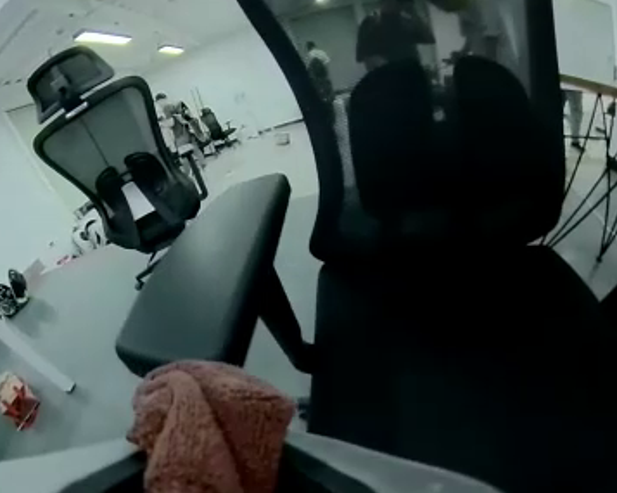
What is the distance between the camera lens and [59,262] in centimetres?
240.4

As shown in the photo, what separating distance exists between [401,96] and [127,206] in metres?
1.045

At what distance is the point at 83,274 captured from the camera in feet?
5.928

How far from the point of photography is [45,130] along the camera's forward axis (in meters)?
0.622

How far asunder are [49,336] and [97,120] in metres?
1.519

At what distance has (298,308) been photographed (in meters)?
1.068

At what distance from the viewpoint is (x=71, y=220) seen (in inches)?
114.12

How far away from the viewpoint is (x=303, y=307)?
3.526ft

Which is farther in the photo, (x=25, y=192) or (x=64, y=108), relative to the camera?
(x=25, y=192)

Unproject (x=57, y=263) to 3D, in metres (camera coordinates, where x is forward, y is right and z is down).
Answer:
(2.362, -3.177, 0.092)

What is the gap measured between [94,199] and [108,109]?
0.410 metres

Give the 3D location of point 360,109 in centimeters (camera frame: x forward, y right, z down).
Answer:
(39.2, 8.4, -20.2)

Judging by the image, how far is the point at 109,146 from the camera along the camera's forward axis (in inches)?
32.15

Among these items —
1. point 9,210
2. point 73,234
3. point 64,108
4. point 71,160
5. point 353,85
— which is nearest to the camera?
point 353,85

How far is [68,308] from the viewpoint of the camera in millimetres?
1366

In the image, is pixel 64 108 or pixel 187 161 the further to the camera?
pixel 187 161

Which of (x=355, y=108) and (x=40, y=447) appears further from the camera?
(x=40, y=447)

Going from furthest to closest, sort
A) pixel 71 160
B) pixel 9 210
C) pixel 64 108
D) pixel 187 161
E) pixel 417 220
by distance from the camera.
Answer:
pixel 9 210 > pixel 187 161 > pixel 71 160 > pixel 64 108 > pixel 417 220

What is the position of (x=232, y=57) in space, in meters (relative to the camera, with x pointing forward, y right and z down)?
(5.366, -1.444, -4.402)

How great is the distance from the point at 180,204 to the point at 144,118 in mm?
397

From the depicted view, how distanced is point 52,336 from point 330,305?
1901mm

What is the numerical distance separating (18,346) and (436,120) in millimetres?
1437

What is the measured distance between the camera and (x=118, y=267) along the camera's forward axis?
174.8 cm
